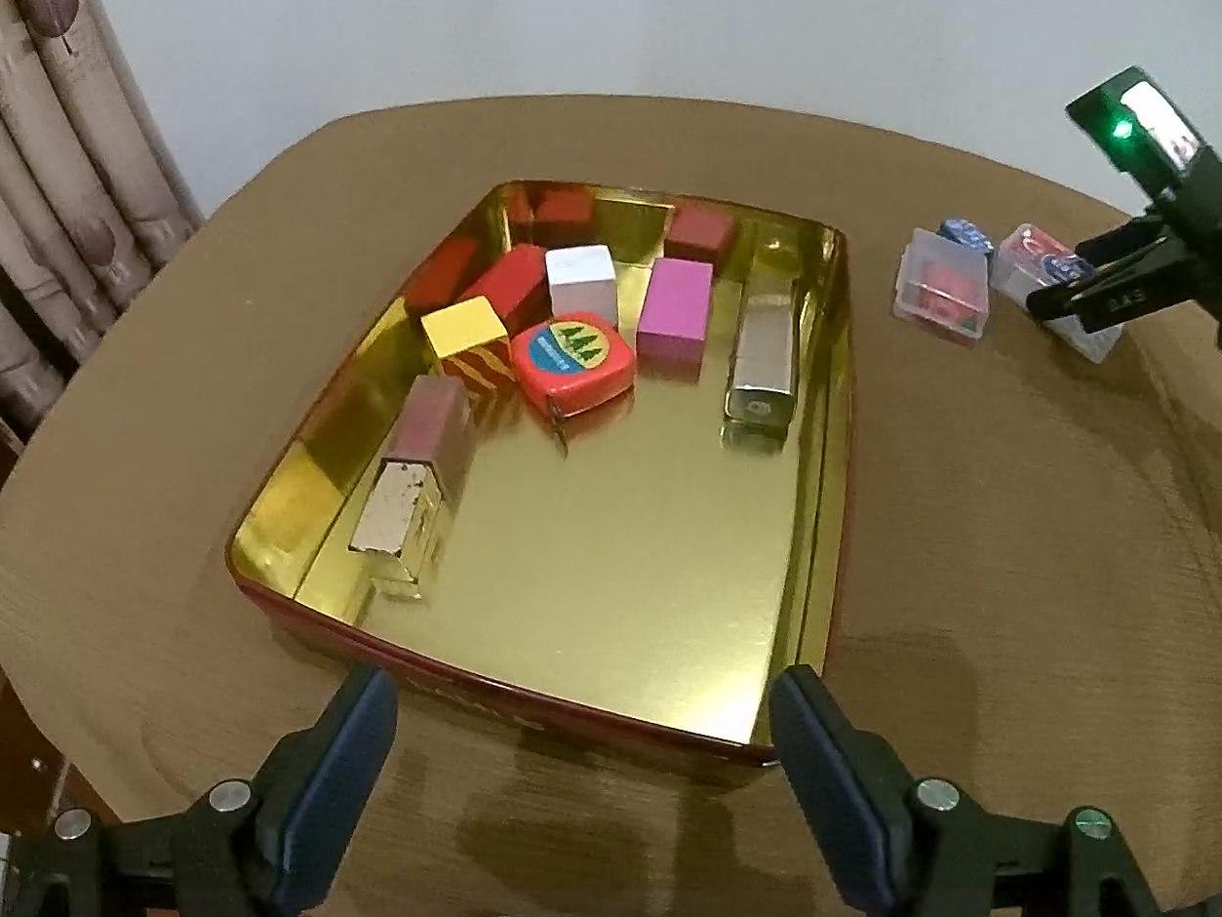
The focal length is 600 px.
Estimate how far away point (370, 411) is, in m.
0.214
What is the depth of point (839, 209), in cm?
33.4
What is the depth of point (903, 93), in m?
0.357
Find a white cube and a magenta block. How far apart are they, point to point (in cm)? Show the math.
White cube: pixel (583, 281), depth ≈ 23.6 cm
Magenta block: pixel (675, 311), depth ≈ 24.2 cm
Gap across the image ≈ 4.0 cm
Depth gap = 24.2 − 23.6 = 0.6 cm
Distance = √(gap across the image² + depth gap²) = √(4.0² + 0.6²) = 4.0 cm
